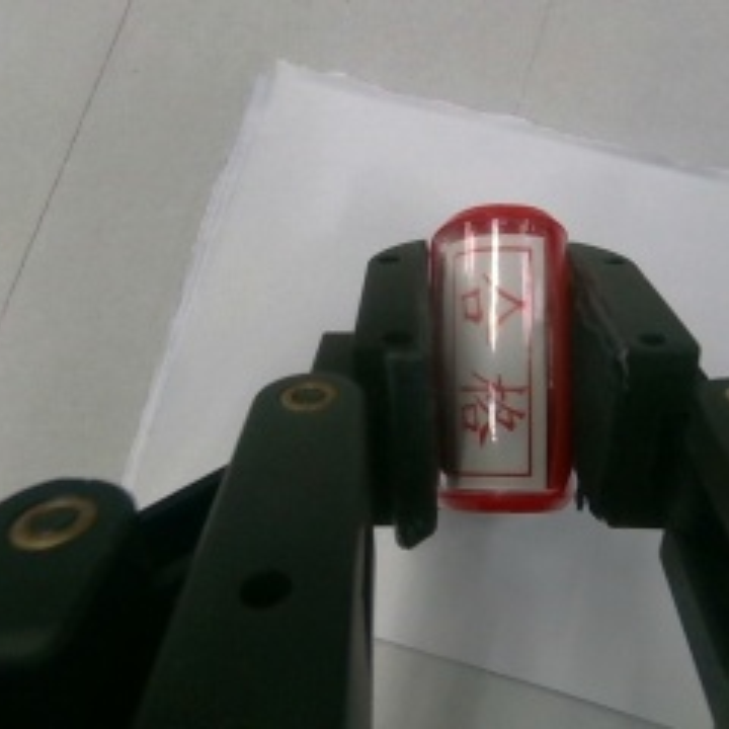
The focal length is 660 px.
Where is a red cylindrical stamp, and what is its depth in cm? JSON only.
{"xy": [499, 299], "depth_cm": 10.2}
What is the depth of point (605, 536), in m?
0.128
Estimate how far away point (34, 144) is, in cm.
14.3
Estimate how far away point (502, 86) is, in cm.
14.3
